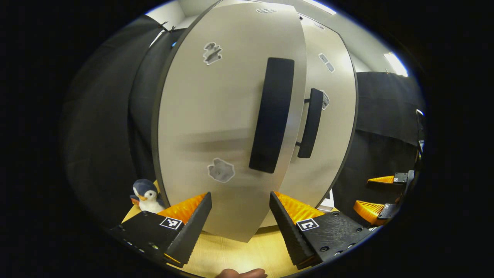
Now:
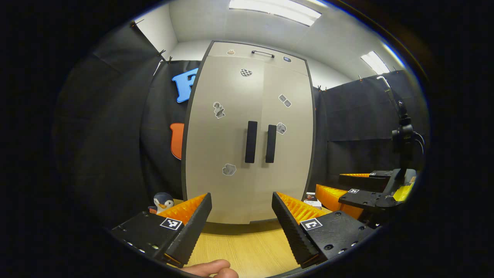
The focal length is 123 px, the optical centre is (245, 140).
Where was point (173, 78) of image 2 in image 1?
[173, 44]
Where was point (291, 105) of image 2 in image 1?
[334, 70]
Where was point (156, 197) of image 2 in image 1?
[135, 186]
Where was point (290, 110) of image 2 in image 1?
[332, 77]
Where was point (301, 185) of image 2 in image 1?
[325, 186]
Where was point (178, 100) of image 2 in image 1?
hidden
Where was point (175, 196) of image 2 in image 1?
hidden
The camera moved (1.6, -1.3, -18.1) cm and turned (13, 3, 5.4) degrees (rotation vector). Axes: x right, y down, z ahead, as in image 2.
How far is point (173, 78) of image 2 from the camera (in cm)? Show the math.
Match in image 1: (173, 44)
Lens distortion: too large to triangulate
Depth by eye ≈ 78.3 cm
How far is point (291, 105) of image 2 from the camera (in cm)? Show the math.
Match in image 1: (334, 70)
Lens distortion: too large to triangulate
Depth by eye ≈ 43.4 cm
